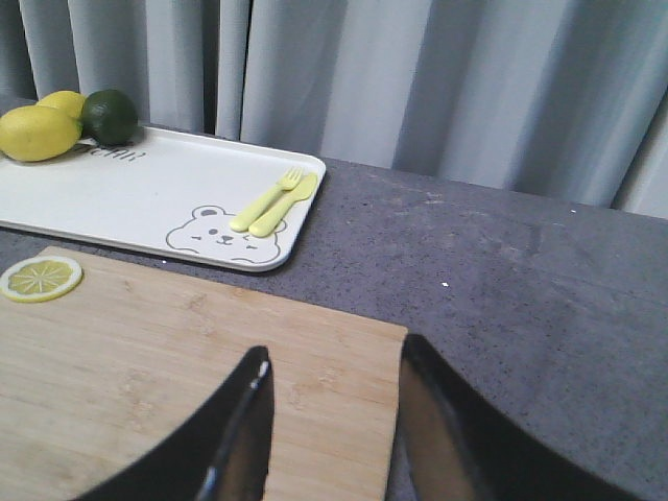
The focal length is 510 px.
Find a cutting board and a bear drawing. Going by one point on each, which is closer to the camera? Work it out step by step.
Cutting board: pixel (108, 364), depth ~ 35.6 cm
Bear drawing: pixel (205, 235), depth ~ 52.1 cm
Depths: 35.6 < 52.1
Closer: cutting board
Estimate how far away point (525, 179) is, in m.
0.718
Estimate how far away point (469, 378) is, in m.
0.404
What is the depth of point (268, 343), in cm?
38.9
